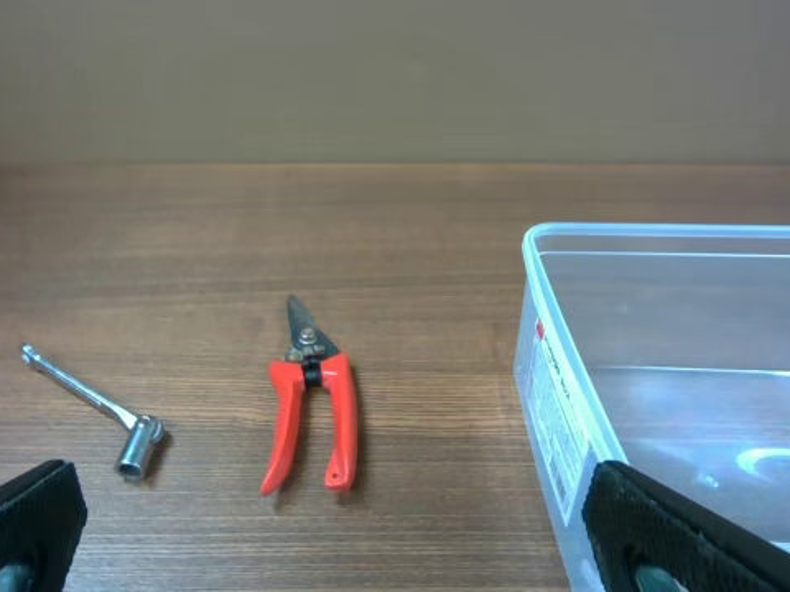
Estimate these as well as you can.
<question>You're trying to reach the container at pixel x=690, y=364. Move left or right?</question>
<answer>right</answer>
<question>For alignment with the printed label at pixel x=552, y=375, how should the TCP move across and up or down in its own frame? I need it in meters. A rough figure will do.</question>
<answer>0.09 right and 0.06 down</answer>
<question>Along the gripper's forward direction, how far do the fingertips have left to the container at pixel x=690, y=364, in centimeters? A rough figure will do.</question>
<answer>21</answer>
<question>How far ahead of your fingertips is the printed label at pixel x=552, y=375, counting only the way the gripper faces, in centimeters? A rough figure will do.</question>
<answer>12</answer>
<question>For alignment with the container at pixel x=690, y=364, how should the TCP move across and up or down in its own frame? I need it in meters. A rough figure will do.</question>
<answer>0.22 right and 0.11 down</answer>
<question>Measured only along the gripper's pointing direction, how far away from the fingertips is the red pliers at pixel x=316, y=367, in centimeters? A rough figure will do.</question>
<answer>21</answer>
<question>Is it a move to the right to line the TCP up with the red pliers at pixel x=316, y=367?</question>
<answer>no</answer>
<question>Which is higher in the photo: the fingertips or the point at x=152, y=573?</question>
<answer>the fingertips</answer>
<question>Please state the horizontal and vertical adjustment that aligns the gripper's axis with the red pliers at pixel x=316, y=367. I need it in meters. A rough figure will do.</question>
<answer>0.01 left and 0.12 down</answer>
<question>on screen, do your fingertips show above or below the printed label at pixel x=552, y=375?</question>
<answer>below</answer>
